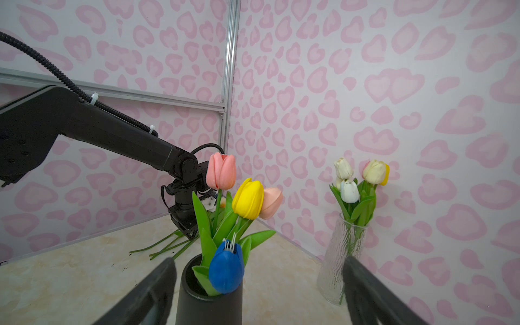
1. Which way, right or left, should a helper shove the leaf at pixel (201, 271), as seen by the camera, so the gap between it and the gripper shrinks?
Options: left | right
right
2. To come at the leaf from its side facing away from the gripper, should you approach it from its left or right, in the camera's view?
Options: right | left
left
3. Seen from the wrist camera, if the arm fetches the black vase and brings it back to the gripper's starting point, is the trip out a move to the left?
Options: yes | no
yes
